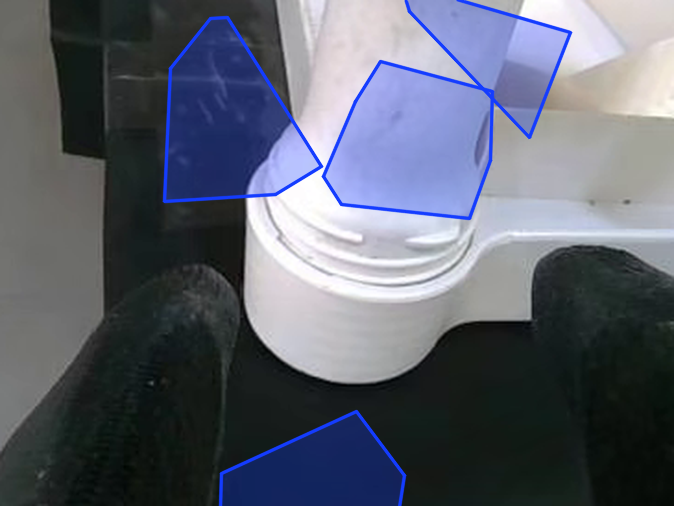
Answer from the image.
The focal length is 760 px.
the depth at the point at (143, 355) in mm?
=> Approximately 76 millimeters.
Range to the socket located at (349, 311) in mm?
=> Roughly 193 millimeters.
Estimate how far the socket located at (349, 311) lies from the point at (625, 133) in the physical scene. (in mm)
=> ~88 millimeters
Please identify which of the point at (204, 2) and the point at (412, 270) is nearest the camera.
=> The closer one is the point at (412, 270).
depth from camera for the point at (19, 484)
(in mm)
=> Looks like 63 millimeters.
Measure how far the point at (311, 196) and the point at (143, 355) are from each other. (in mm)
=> I'd say 111 millimeters.
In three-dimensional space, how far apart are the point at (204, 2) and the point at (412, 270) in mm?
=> About 199 millimeters, straight-line.
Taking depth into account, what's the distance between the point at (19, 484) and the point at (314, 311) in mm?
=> Just about 135 millimeters.
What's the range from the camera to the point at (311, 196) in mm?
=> About 184 millimeters.
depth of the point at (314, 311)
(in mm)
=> Close to 196 millimeters.
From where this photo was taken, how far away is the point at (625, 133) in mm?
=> Looks like 199 millimeters.
